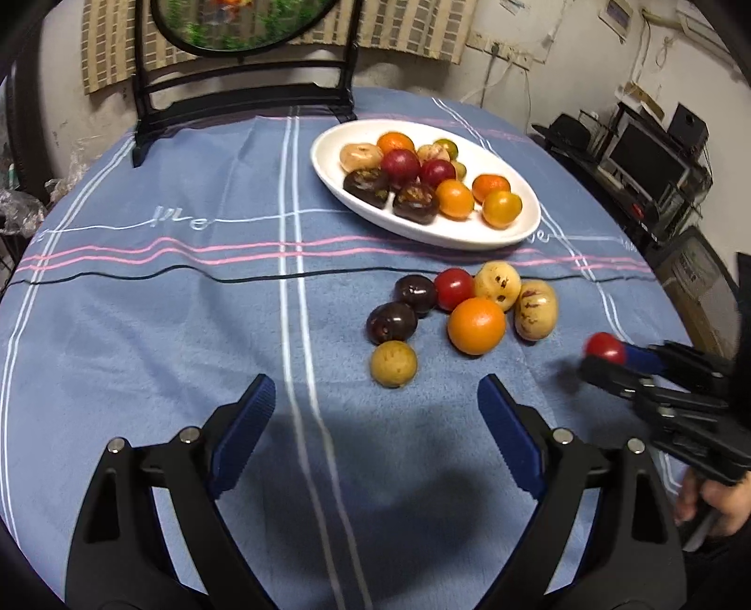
Operator: Is the pixel column number of the red tomato at (605, 348) higher than that of the image's centre column? Answer in JSON.
Robot: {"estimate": "yes"}
Operator: From the middle of the image, which direction, right or left, should a sideways sweep go so that it reaches the border having never met the red tomato at (605, 348)? Answer in JSON.
Robot: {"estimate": "left"}
